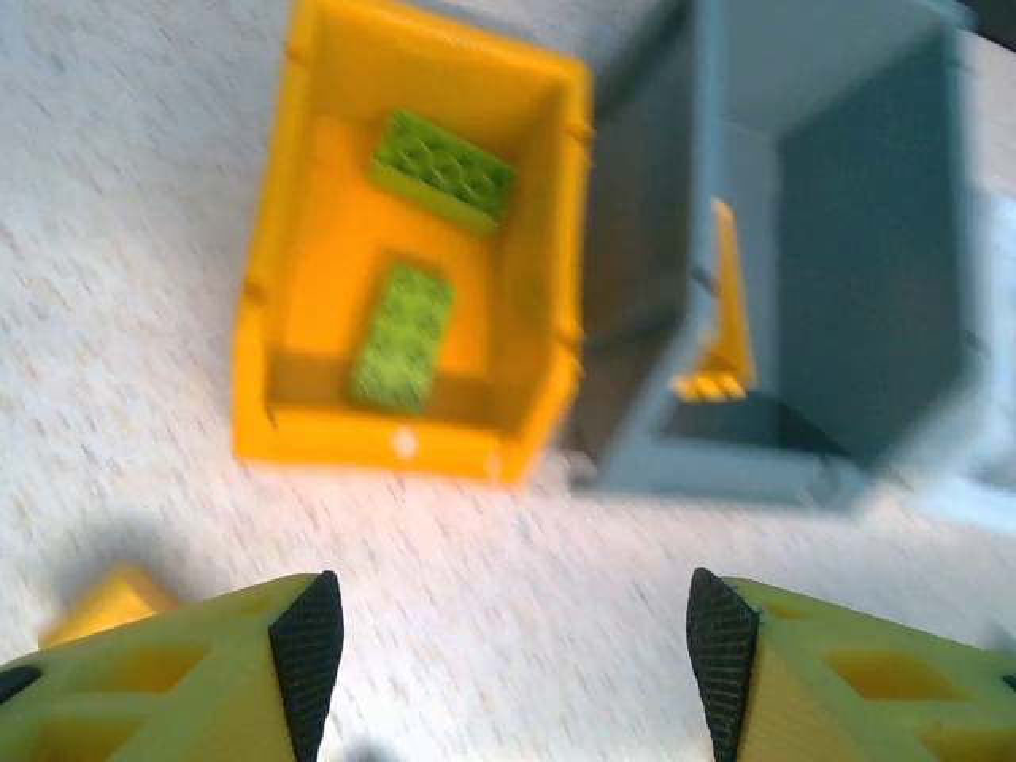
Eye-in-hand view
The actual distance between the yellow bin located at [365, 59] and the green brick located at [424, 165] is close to 52 millimeters.
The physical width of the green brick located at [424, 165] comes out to 36 millimeters.
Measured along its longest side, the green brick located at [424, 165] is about 65 millimeters.
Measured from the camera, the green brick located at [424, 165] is 286 millimeters away.
